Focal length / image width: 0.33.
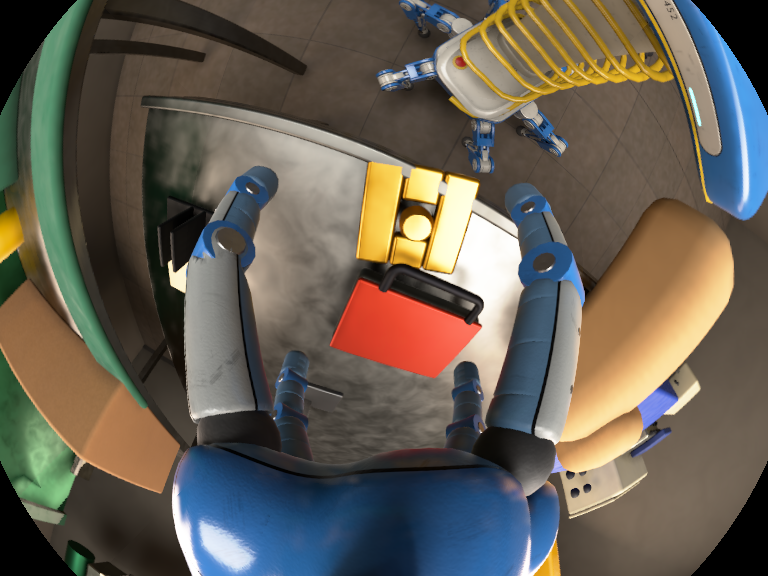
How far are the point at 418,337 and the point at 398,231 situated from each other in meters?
0.145

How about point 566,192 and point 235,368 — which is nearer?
point 235,368

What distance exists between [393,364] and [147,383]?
2778mm

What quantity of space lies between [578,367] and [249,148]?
0.504 meters

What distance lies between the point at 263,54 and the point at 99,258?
191.8 cm

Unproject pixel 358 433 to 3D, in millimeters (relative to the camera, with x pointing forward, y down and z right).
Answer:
(611, 396, -69)

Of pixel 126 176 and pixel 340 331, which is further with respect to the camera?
pixel 126 176

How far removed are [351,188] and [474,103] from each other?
1.961 feet

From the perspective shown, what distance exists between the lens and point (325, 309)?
36.3cm

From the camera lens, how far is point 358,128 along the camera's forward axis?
85.9cm

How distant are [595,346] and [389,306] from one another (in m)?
0.288

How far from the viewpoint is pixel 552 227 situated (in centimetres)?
6.8

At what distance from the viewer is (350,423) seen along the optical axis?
0.575 meters

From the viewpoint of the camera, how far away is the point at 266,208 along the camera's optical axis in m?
0.278

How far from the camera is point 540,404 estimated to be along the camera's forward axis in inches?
1.53

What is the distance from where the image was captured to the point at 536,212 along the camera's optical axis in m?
0.077

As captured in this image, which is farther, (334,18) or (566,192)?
(566,192)

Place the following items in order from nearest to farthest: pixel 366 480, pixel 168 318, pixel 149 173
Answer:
1. pixel 366 480
2. pixel 149 173
3. pixel 168 318

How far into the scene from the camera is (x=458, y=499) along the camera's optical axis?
2.1cm

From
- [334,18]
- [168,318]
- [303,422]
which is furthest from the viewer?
[334,18]

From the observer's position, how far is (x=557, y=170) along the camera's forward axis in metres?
0.876

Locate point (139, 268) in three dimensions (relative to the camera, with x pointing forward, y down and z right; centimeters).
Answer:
(128.3, -14.8, -185.1)

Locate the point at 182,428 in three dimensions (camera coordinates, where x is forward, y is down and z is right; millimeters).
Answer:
(1530, 1270, -1822)
